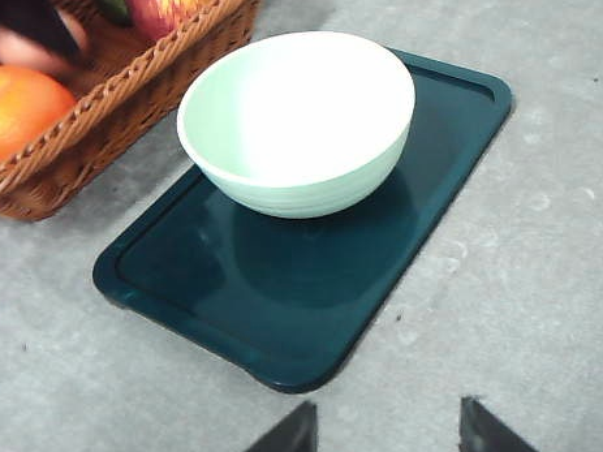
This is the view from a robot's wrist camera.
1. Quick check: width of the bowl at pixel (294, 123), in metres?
About 0.127 m
